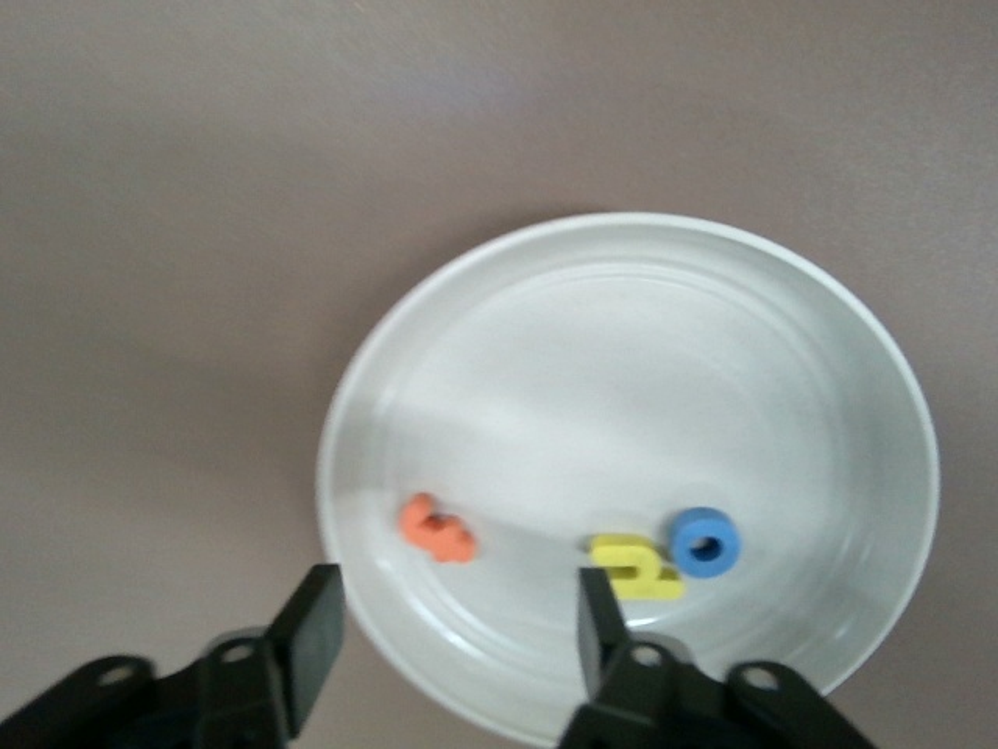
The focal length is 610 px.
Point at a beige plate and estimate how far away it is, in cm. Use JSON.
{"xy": [655, 328], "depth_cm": 19.8}
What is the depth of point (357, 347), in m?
0.216
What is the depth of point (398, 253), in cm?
20.4
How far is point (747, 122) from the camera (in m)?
0.183
